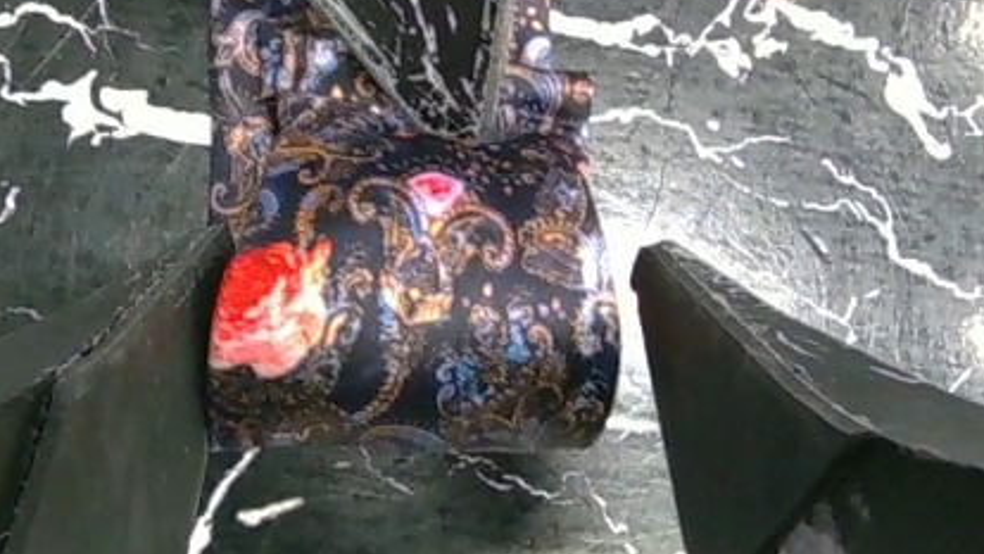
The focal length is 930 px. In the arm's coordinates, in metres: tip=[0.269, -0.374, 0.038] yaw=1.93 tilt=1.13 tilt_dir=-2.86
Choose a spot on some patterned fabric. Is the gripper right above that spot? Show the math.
Patterned fabric: at (417, 291)
Spot straight below the gripper: (443, 264)
Offset right in the picture ≈ -0.007 m
Offset up in the picture ≈ -0.006 m
Picture right, in the arm's axes = (cos(yaw), sin(yaw)) = (cos(1.93), sin(1.93)) = (-0.352, 0.936)
Picture up, in the arm's axes = (-sin(yaw), cos(yaw)) = (-0.936, -0.352)
Move = offset right * picture right + offset up * picture up = -0.007 * (-0.352, 0.936) + (-0.006) * (-0.936, -0.352) = (0.008, -0.004) m
Target = tip + move = (0.269, -0.374) + (0.008, -0.004) = (0.277, -0.378) m
Distance to move = sqrt(0.008^2 + (-0.004)^2) = 0.009 m
Lined up (within 0.02 m)? 0.009 < 0.02, so yes
